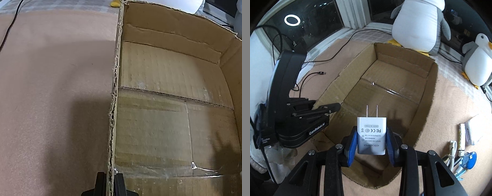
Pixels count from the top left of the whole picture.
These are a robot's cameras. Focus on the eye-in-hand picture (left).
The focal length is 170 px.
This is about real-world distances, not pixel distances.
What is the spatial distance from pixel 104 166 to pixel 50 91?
0.096 metres

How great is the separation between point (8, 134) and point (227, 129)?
24.3 cm

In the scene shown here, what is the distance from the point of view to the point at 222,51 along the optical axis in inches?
8.26

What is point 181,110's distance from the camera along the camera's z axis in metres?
0.169

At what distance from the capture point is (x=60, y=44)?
20.4 cm

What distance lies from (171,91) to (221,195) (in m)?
0.126

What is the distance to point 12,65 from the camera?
6.95 inches

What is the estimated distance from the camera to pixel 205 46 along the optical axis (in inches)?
8.32

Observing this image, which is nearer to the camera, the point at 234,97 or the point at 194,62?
the point at 234,97

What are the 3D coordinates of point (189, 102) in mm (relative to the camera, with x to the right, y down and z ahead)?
(77, 3, 176)

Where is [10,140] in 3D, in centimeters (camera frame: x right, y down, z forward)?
(-10.5, 3.6, 12.9)

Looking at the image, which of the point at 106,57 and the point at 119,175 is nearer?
the point at 119,175

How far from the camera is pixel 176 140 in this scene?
5.94 inches

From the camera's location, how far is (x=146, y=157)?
137 millimetres

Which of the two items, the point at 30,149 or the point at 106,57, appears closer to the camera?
the point at 30,149

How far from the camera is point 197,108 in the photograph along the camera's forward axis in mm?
175

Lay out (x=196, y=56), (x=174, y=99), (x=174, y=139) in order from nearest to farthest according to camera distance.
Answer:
(x=174, y=139), (x=174, y=99), (x=196, y=56)

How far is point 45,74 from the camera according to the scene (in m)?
0.174

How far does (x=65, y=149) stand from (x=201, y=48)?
0.219m

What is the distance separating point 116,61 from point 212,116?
0.440 feet

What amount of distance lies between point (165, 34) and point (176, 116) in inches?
4.40

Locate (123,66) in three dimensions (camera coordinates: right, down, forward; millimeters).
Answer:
(3, -36, 186)

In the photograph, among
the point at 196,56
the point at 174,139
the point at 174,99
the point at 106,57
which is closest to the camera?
the point at 174,139
